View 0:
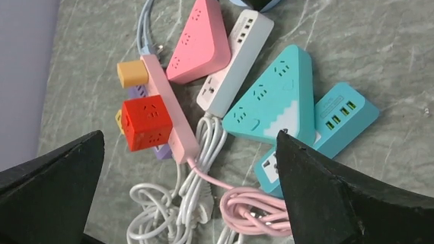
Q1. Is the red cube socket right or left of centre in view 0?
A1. Left.

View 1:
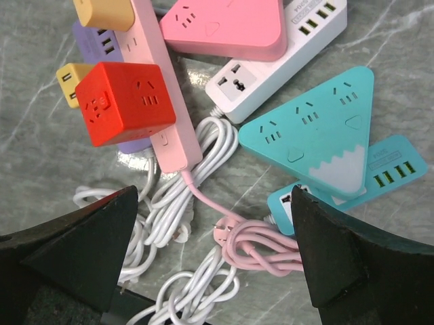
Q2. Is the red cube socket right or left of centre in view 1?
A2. Left.

